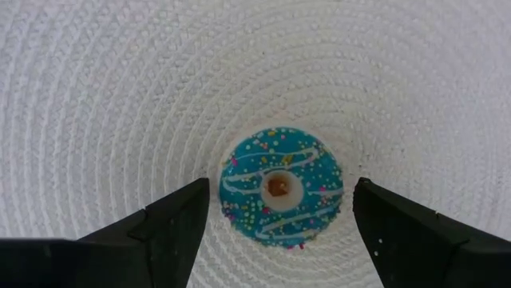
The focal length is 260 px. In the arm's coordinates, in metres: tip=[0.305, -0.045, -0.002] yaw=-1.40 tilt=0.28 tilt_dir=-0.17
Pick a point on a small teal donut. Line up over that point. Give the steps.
Small teal donut: pixel (281, 196)
Spot straight below the gripper: (281, 192)
Error right in the picture ~ -0.003 m
Error up in the picture ~ 0.004 m
Picture right, in the arm's axes = (cos(yaw), sin(yaw)) = (cos(-1.40), sin(-1.40)) = (0.170, -0.985)
Picture up, in the arm's axes = (-sin(yaw), cos(yaw)) = (0.985, 0.170)
Move = error right * picture right + error up * picture up = -0.003 * (0.170, -0.985) + 0.004 * (0.985, 0.170) = (0.003, 0.004) m
Target = tip + move = (0.305, -0.045) + (0.003, 0.004) = (0.308, -0.041) m
Distance to move = sqrt(0.003**2 + 0.004**2) = 0.005 m
Lined up to begin with (within 0.02 m)? 0.005 < 0.02, so yes
